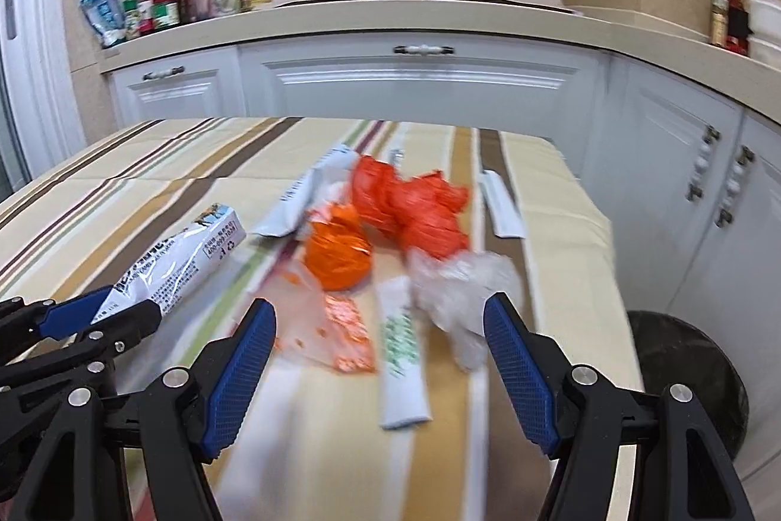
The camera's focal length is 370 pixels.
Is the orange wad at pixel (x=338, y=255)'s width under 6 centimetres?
Yes

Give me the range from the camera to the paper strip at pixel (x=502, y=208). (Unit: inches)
11.0

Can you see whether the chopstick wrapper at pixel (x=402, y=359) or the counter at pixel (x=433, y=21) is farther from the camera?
counter

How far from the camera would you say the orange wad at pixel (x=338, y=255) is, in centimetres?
19.9

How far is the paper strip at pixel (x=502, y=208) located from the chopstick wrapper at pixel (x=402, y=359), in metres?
0.164

